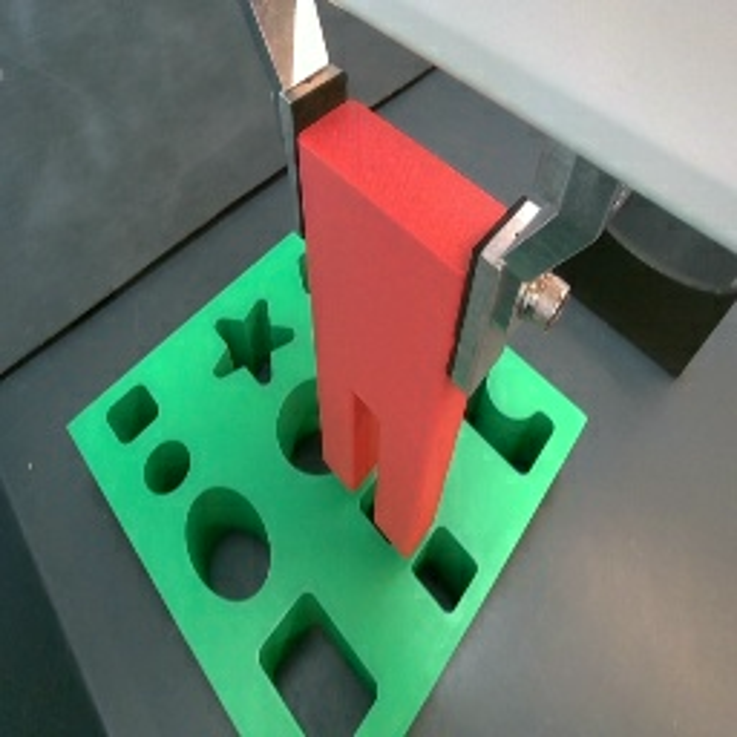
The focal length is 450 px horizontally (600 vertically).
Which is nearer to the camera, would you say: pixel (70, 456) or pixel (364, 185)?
pixel (364, 185)
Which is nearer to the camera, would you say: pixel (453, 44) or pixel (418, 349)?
pixel (453, 44)
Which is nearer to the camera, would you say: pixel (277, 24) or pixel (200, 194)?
pixel (277, 24)
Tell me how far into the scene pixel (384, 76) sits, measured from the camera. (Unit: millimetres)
approx. 521 millimeters
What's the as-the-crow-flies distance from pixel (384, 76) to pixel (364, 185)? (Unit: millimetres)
approx. 454 millimeters
